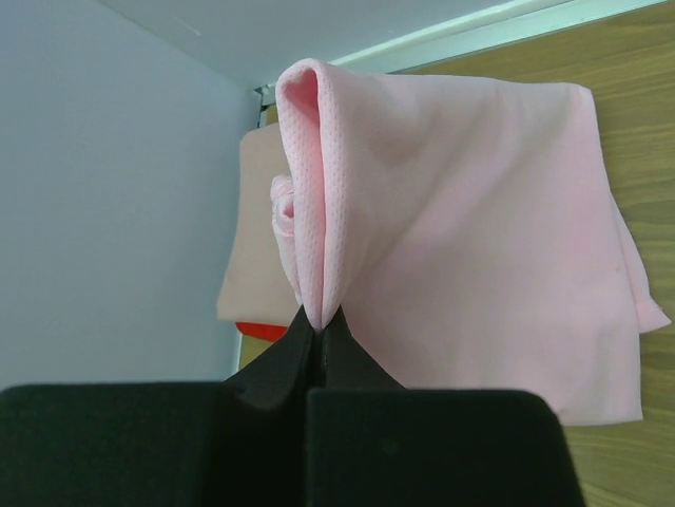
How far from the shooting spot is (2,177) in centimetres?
33.1

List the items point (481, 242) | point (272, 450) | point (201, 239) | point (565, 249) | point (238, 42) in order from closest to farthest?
point (272, 450), point (481, 242), point (565, 249), point (238, 42), point (201, 239)

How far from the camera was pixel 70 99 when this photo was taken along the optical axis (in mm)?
368

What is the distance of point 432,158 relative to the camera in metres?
0.167

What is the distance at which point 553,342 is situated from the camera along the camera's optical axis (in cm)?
23.5

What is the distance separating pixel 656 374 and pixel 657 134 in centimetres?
15.2

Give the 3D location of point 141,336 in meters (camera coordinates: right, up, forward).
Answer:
(-0.206, -0.081, 0.427)

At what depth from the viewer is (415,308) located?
6.66 inches

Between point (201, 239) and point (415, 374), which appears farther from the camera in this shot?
point (201, 239)

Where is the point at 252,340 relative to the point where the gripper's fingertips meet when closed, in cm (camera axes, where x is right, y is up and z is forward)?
(-9.3, -7.4, 31.7)

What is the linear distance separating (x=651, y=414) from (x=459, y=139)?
0.699 ft

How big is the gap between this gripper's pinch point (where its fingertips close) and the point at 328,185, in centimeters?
5.2

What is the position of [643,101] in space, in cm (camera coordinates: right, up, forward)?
(20.1, 10.3, 27.0)

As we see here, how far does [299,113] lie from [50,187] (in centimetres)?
33.9

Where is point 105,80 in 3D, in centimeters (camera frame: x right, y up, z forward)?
(-22.5, 17.0, 39.2)

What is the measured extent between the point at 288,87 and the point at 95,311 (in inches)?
14.18

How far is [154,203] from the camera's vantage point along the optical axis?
43.4cm

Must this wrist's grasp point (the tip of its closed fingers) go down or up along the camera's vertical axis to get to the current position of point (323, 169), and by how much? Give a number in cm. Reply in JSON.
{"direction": "up", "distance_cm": 4.4}

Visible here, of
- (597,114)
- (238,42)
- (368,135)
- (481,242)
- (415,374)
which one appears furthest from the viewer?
(238,42)

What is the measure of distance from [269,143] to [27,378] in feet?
0.998

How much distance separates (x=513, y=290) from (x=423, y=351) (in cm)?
7.7

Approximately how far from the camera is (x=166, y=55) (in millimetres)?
439

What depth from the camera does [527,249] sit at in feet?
0.746

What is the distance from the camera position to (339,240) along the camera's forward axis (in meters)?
0.114

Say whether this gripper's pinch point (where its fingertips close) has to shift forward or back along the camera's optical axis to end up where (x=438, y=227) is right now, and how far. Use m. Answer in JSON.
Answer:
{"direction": "forward", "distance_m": 0.027}

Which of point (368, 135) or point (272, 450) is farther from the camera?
point (368, 135)
